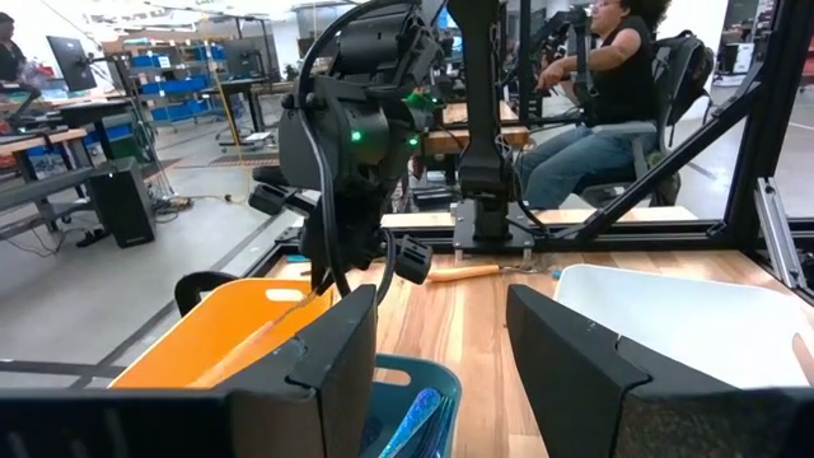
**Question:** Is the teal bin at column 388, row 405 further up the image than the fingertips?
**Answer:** Nope.

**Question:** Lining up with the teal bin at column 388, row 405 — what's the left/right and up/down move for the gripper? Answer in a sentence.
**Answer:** Aligning the claw with the teal bin in the gripper's own frame takes 2.9 cm left and 20.7 cm down.

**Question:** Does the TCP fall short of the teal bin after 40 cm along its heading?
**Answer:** nope

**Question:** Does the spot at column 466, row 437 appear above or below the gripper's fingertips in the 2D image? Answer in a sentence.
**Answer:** In the 2D image, the spot at column 466, row 437 is below the gripper's fingertips.

